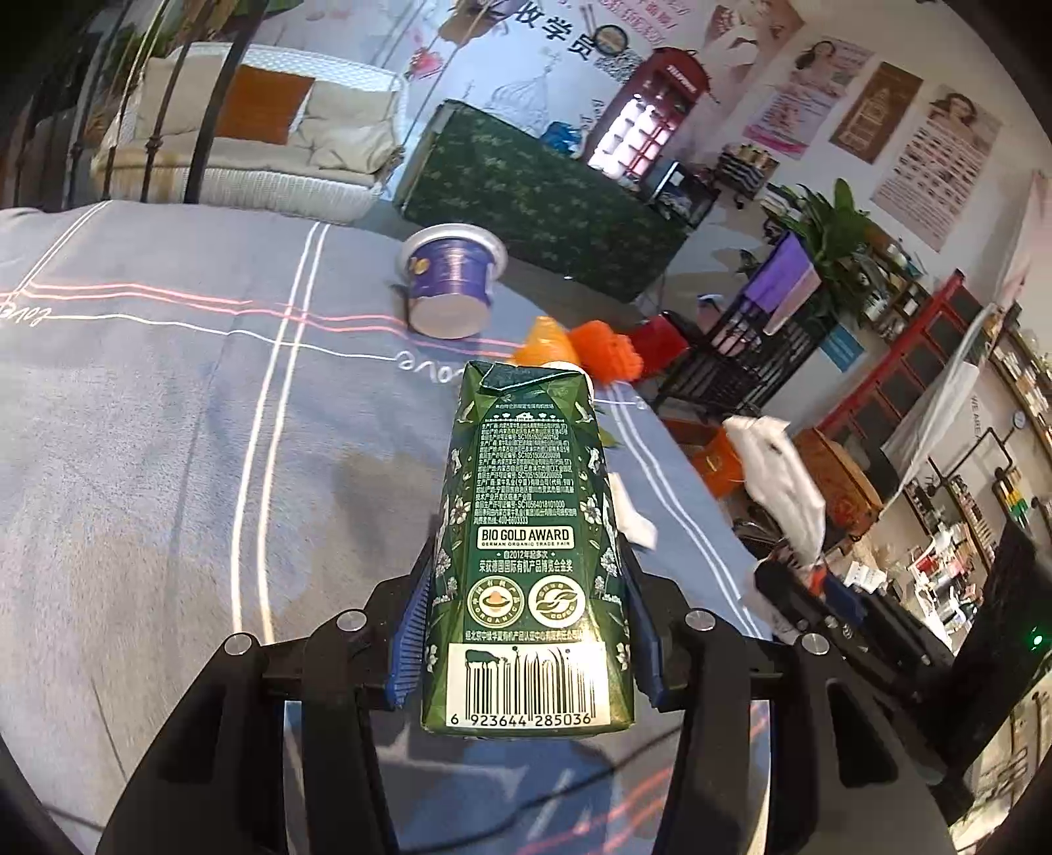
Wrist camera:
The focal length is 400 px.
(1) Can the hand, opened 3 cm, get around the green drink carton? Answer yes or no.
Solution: no
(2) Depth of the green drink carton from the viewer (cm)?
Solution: approximately 10.9 cm
